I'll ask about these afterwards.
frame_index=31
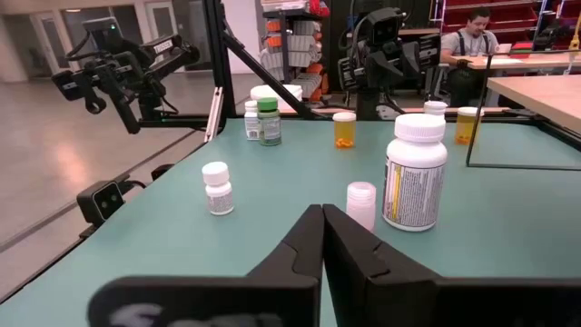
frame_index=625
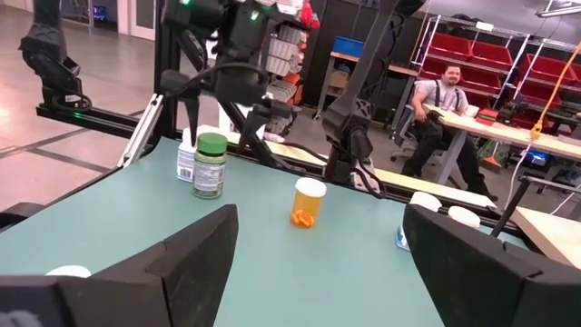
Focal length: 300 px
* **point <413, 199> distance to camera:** 43.6 cm
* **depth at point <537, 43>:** 358.8 cm
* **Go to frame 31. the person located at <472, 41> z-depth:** 265.5 cm
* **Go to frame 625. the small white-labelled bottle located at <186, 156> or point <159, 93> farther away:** Point <159, 93>
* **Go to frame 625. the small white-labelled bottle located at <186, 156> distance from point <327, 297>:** 30.1 cm
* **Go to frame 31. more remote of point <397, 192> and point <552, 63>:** Point <552, 63>
